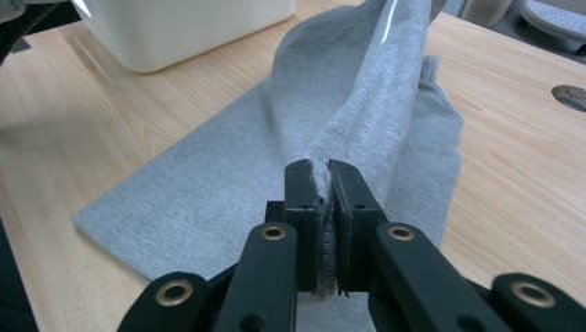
(1) How far into the scene is the spot at (75, 199), counting from the camera, in millimetres? Format: JSON
Solution: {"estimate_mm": 245}
(2) How far into the scene is the spot at (351, 280), counting from the camera, in millimetres? Format: JSON
Solution: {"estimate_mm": 80}
(3) How far into the scene is the spot at (144, 213), counting from the camera, in millimetres? Format: JSON
Solution: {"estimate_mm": 231}
